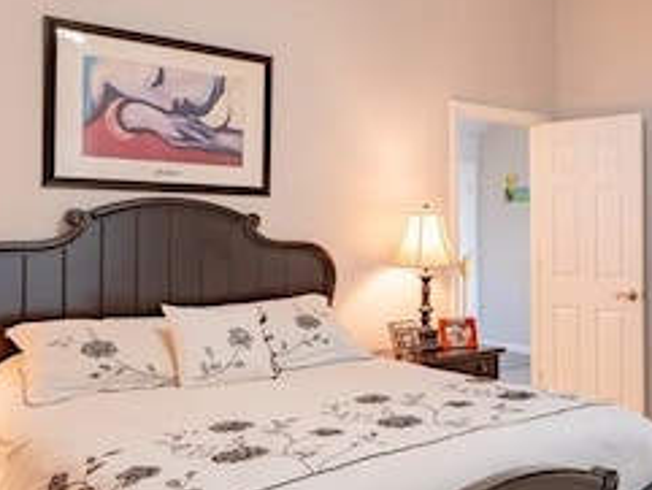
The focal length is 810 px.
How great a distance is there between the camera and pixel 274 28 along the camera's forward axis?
404 cm

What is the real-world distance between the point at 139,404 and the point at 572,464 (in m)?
1.40

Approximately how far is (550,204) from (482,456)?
129 inches

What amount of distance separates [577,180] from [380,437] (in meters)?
3.14

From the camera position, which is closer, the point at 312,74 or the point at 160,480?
the point at 160,480

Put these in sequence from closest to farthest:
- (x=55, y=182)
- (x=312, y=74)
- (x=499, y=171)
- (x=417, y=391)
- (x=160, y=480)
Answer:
(x=160, y=480) → (x=417, y=391) → (x=55, y=182) → (x=312, y=74) → (x=499, y=171)

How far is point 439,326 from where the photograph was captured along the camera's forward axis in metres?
4.26

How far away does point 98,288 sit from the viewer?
11.7 feet

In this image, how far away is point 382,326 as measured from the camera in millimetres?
4395

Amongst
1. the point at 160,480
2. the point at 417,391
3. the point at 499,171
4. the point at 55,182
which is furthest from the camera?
the point at 499,171

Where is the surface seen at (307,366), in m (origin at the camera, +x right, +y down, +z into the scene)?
(-0.05, 0.49, 3.43)

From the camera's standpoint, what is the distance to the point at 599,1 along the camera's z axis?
4.87 m

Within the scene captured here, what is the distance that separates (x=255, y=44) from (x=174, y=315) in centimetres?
139

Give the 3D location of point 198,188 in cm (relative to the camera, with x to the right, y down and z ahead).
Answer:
(-53, -26, 384)

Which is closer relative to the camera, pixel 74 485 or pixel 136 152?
pixel 74 485

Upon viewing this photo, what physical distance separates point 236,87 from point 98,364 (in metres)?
1.45

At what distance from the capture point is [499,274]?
813 cm

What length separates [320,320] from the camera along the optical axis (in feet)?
11.9

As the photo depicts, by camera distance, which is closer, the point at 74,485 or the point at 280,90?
the point at 74,485

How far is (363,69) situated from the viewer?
4.32 meters

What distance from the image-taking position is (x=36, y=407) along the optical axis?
285 centimetres

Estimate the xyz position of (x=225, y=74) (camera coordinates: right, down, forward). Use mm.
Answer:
(-418, -774, 3873)

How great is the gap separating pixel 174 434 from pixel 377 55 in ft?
8.49
